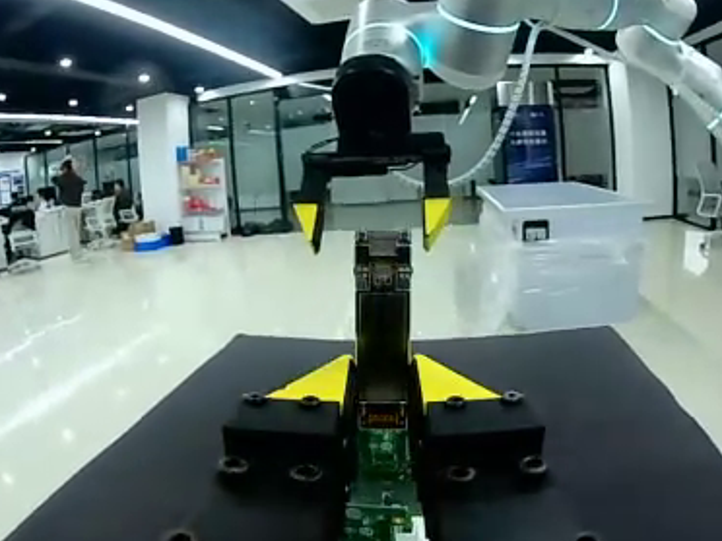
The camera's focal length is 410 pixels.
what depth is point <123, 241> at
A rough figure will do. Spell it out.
Five hundred fifty-six centimetres.
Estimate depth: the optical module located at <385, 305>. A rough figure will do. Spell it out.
Eleven centimetres.
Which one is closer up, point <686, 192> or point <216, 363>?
Point <216, 363>.
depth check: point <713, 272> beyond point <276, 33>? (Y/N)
N.
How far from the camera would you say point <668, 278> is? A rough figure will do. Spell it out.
Two hundred seventy-one centimetres.
